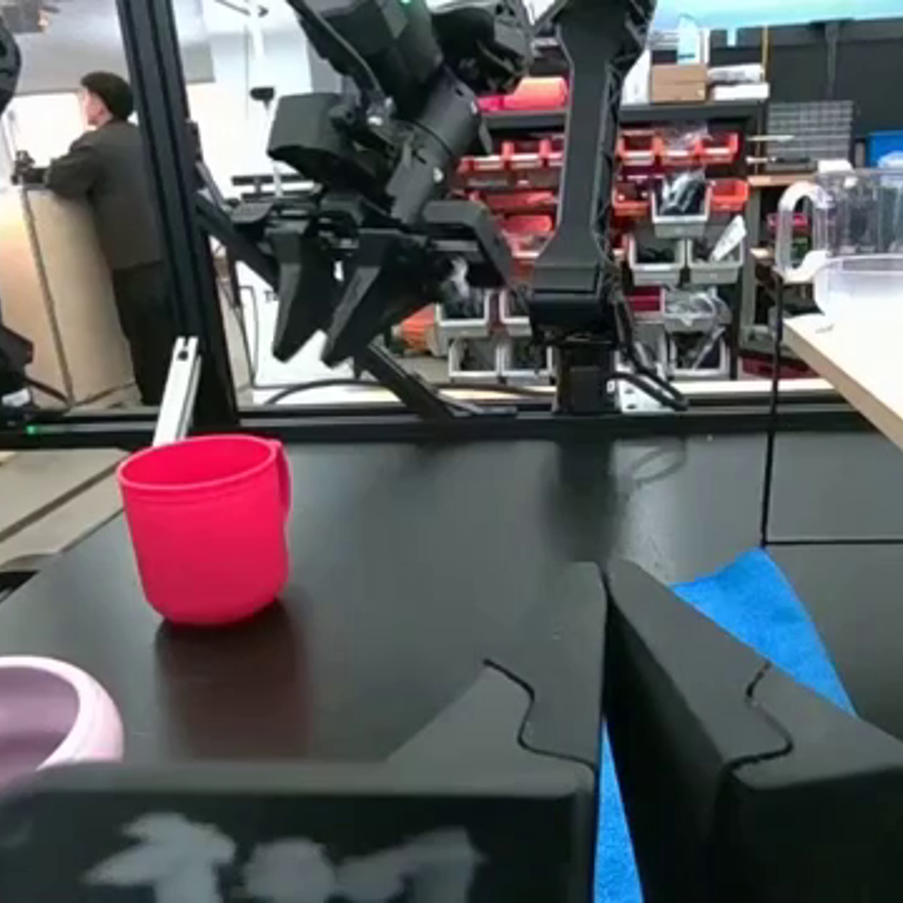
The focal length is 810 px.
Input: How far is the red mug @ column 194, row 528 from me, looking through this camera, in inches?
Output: 16.9 inches
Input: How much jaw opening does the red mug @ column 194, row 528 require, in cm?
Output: 8.2 centimetres
